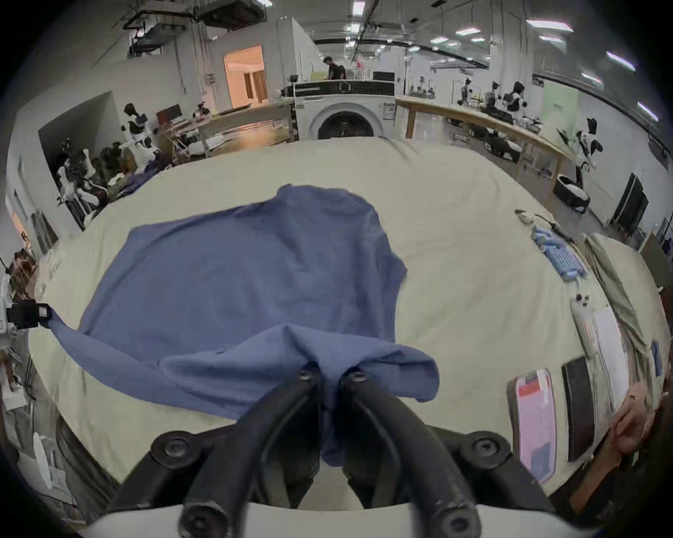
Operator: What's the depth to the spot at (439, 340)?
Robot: 22.1 centimeters
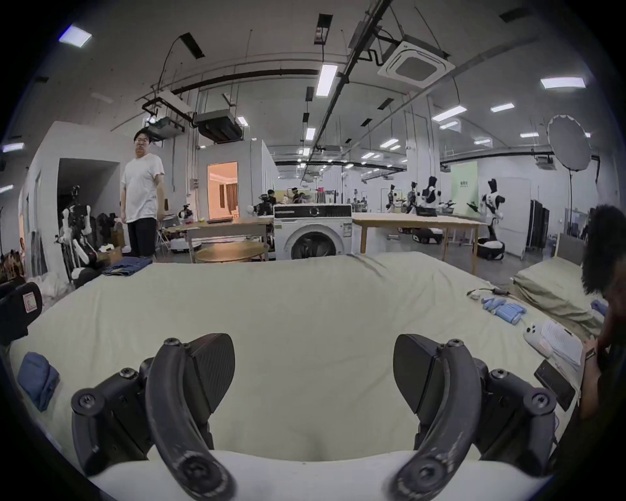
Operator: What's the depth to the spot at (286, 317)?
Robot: 46.0 centimeters
